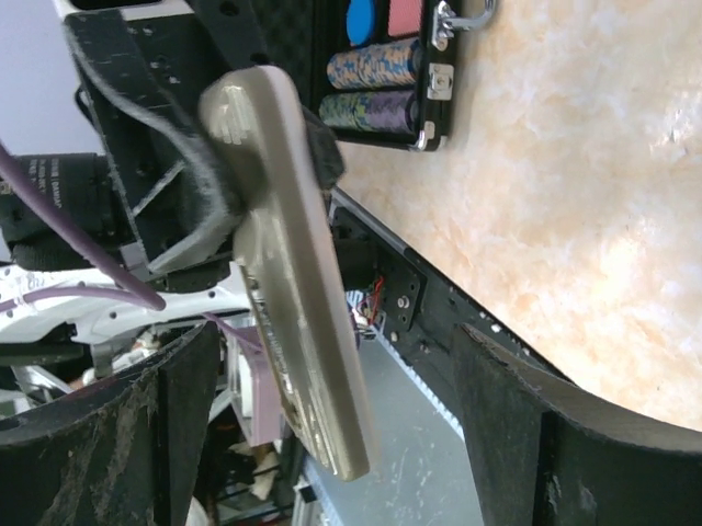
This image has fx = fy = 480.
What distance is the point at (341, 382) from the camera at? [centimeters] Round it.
14 centimeters
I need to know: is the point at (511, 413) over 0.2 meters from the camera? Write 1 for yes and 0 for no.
0
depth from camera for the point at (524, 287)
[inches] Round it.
15 inches
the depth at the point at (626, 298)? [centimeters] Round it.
31 centimeters
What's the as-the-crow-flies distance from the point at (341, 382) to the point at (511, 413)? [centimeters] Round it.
6 centimeters
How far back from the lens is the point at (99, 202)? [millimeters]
242 millimeters
